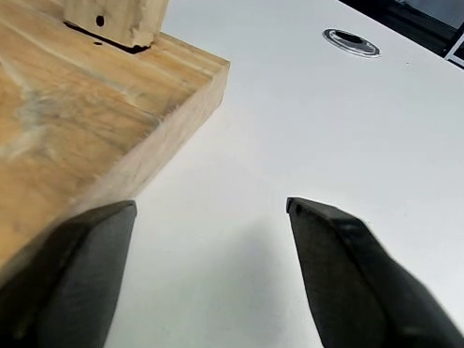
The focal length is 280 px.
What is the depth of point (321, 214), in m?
0.079
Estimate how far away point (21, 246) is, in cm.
7.6
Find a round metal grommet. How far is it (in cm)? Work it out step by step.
Pixel: (348, 42)
Opposite edges: (323, 34), (379, 52)
Size in the image = sqrt((379 - 323)**2 + (52 - 34)**2) = 59 px
True size ~ 6.5 cm
Distance from the camera = focal length * true size / size in the image = 280 * 6.5 / 59 = 30.8 cm
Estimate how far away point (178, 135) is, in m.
0.137
